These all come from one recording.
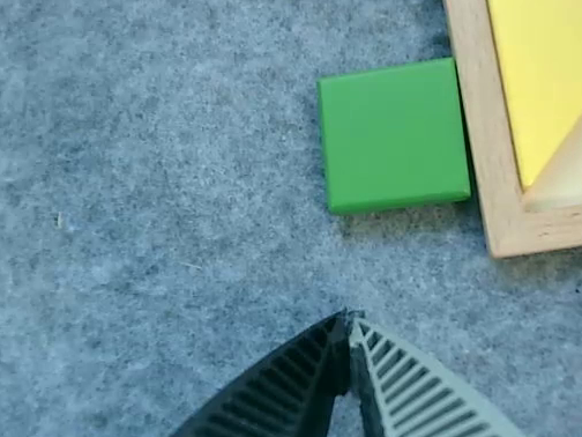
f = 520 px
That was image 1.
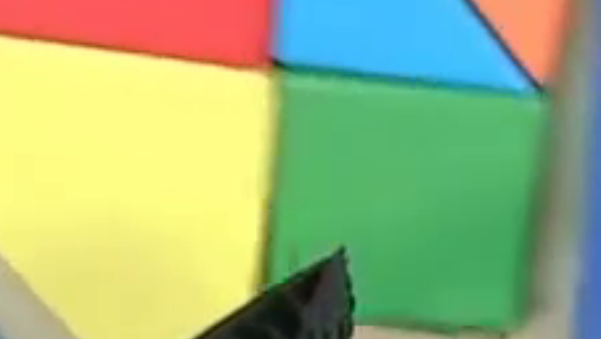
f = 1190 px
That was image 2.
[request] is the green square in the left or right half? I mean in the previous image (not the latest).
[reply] right
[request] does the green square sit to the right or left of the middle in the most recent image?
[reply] right
